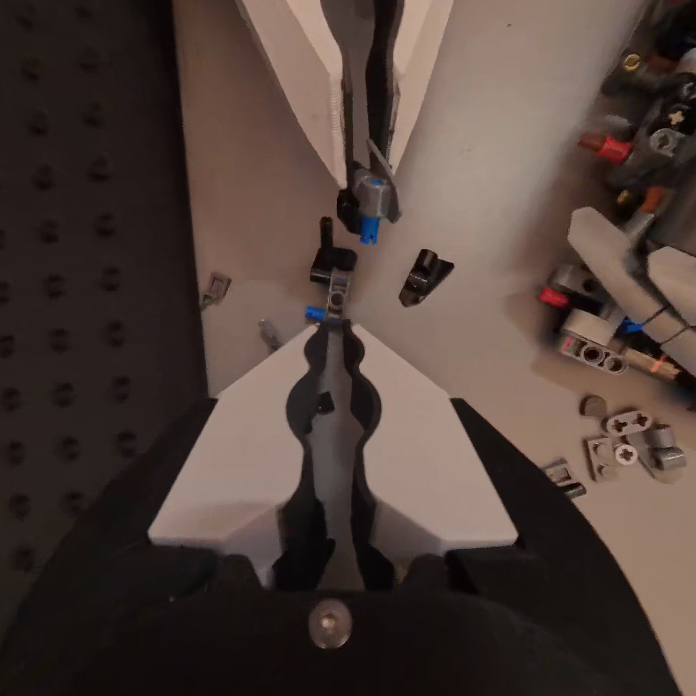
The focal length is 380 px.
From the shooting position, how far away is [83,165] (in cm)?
14.8

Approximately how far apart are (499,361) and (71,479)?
0.175m

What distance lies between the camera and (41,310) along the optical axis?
0.480 feet

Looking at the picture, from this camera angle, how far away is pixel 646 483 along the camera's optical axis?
143 mm

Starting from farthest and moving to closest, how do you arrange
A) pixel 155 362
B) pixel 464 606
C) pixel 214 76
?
pixel 214 76
pixel 155 362
pixel 464 606

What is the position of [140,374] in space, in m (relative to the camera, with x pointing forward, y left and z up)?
(0.143, 0.081, -0.011)

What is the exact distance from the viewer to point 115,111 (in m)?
0.148

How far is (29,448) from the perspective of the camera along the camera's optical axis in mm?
144

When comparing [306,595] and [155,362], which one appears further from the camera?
[155,362]

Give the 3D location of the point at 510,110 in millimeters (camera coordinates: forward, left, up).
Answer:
(154, -63, 92)

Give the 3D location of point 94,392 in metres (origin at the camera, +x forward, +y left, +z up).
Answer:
(0.143, 0.099, -0.018)

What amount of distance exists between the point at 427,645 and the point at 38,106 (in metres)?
0.215

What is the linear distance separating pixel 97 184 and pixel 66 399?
3.36 inches

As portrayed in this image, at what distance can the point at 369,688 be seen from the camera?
0.042 metres

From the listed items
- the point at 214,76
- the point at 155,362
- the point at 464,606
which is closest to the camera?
the point at 464,606

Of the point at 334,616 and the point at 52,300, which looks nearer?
the point at 334,616

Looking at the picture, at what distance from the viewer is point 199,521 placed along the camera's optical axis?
2.50 inches

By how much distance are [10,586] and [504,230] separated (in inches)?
9.55

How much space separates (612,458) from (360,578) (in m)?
0.108

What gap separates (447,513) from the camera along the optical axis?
0.067 metres

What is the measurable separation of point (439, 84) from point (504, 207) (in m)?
0.056

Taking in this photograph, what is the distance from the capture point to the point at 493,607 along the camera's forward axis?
5.0cm
